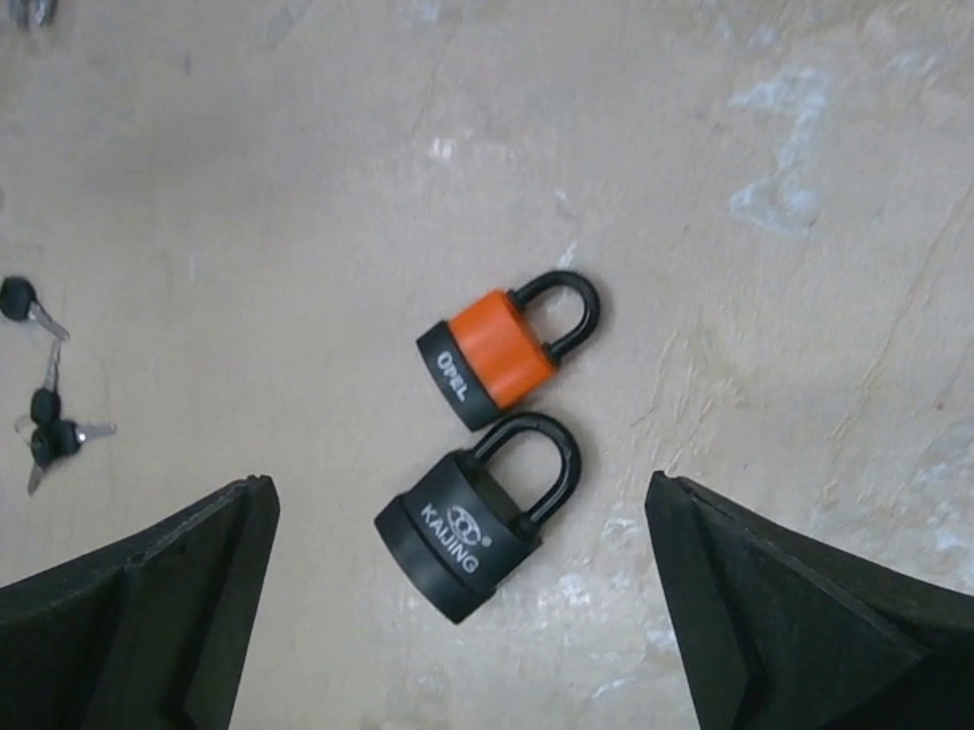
How far ahead along the tool axis is the key @ (19, 307) from the TCP?
Options: 114.9 cm | 23.0 cm | 67.2 cm | 39.3 cm
23.0 cm
How close are the fingertips to the padlock @ (455, 530), distance-wise?
Options: 22.8 cm | 13.6 cm
13.6 cm
In order to align with the key @ (19, 307), should the arm translate left or right?
Options: left | right
left
